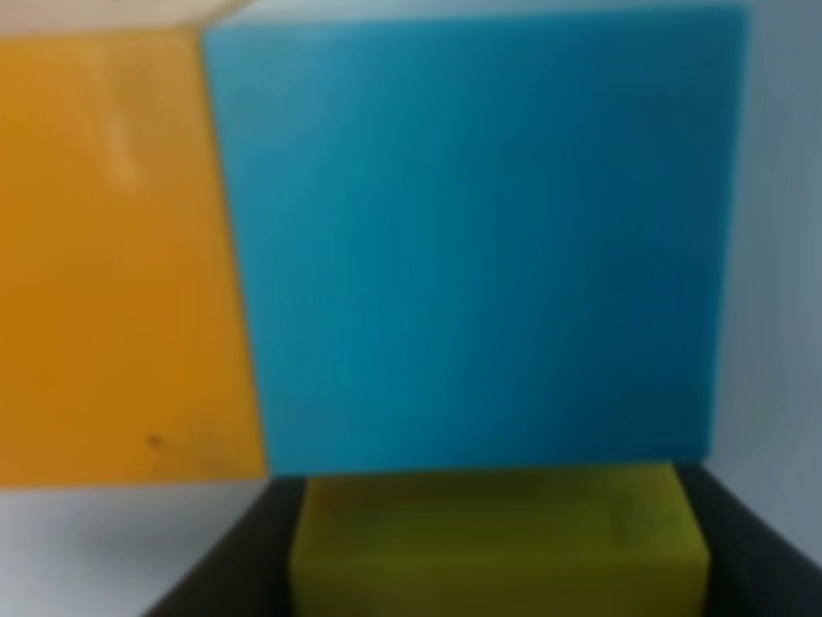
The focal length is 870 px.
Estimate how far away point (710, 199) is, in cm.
7.0
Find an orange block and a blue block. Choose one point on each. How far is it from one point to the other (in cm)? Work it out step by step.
Orange block: pixel (104, 250), depth ~ 7.2 cm
Blue block: pixel (480, 222), depth ~ 7.0 cm
Offset in the image plane ~ 3.1 cm
Depth offset = 7.2 - 7.0 = 0.2 cm
Distance = sqrt(offset in the image plane**2 + depth offset**2) = sqrt(3.1**2 + 0.2**2) = 3.1 cm
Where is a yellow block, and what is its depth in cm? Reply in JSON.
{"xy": [498, 549], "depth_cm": 9.2}
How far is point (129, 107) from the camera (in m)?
0.07
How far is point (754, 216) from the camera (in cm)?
11.5
